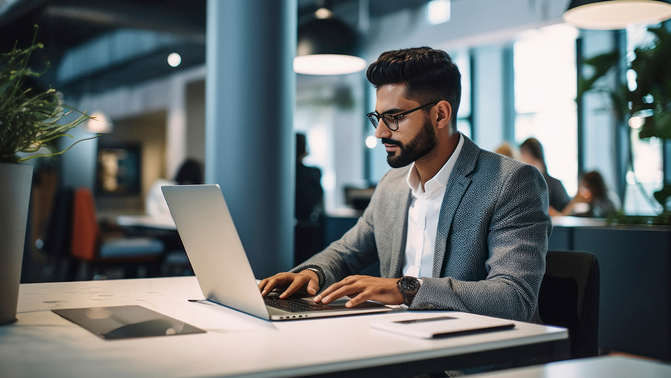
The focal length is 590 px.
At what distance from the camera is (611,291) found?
3423 mm

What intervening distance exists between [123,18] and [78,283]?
648 cm

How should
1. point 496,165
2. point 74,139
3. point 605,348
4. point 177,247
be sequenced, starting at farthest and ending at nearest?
1. point 74,139
2. point 177,247
3. point 605,348
4. point 496,165

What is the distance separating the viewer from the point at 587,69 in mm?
7450

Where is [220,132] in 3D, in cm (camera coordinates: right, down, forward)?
(-51, -25, 264)

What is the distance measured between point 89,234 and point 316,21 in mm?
2488

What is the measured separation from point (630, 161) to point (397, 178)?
298 centimetres

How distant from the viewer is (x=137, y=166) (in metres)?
12.6

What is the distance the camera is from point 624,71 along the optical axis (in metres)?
6.64

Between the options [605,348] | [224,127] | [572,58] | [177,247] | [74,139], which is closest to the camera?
[224,127]

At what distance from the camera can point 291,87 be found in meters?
2.74

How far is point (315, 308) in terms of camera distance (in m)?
1.29

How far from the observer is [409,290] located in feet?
4.36

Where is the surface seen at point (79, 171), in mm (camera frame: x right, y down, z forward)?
(-4554, -307, 10496)

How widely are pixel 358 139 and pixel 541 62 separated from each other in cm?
333

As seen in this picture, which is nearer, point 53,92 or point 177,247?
point 53,92

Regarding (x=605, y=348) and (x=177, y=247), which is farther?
(x=177, y=247)

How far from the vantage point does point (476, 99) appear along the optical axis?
882 centimetres

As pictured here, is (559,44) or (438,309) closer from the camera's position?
(438,309)

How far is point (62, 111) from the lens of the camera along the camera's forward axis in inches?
48.3

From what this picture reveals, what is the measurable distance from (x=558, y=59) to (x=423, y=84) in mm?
6979

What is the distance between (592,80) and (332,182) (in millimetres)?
7102

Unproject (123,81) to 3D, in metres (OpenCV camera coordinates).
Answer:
(-4.14, -2.09, 11.50)
